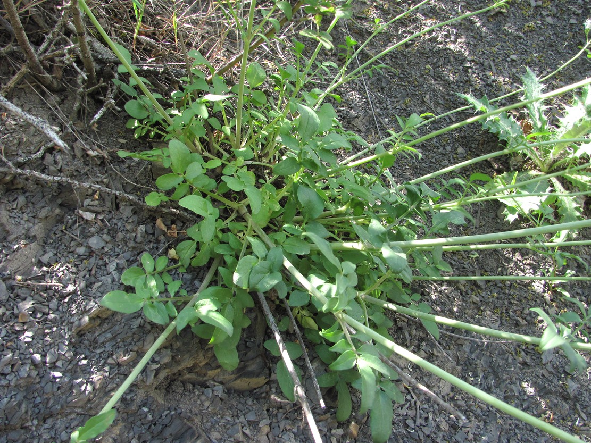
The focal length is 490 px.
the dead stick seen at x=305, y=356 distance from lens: 69.6 cm
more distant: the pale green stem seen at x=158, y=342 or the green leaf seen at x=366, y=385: the pale green stem
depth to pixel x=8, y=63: 71.9 cm
